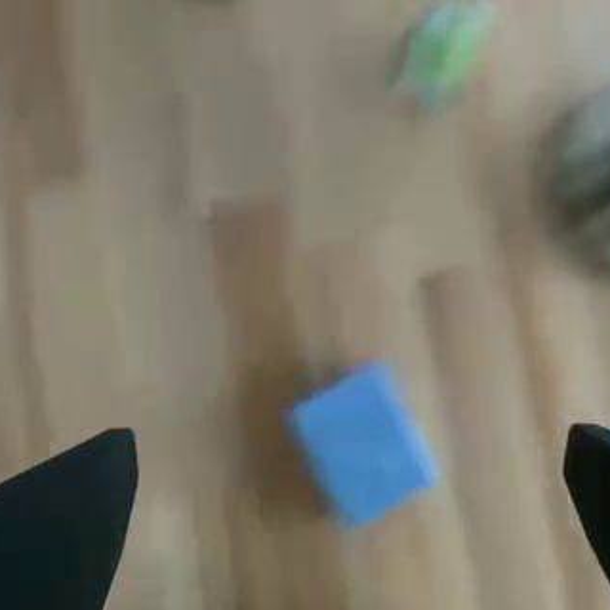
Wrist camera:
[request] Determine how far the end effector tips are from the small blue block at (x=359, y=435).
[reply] It's 141 millimeters.
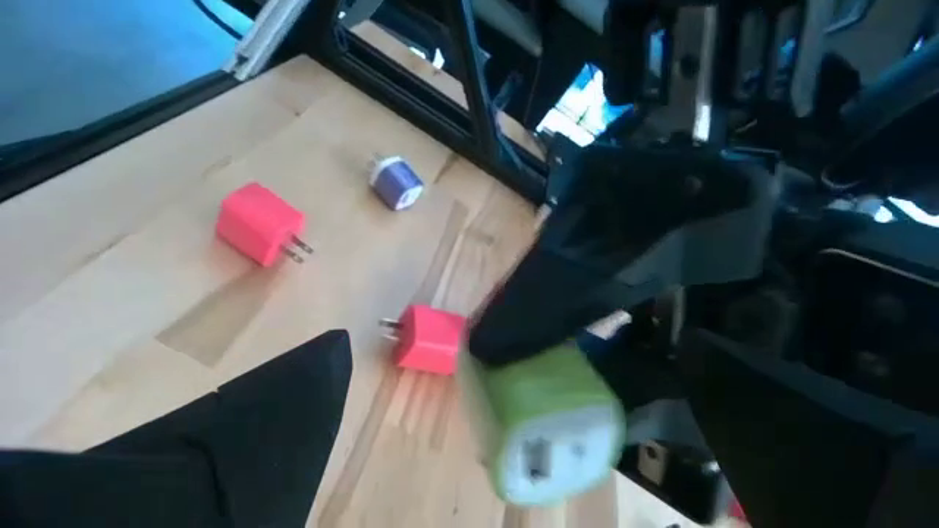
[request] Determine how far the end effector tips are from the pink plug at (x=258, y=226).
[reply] It's 226 millimeters.
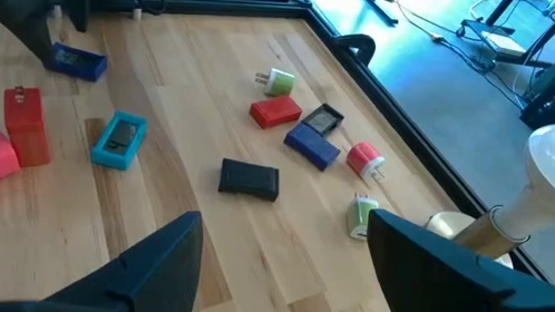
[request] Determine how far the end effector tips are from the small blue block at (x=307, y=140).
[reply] It's 333 millimeters.
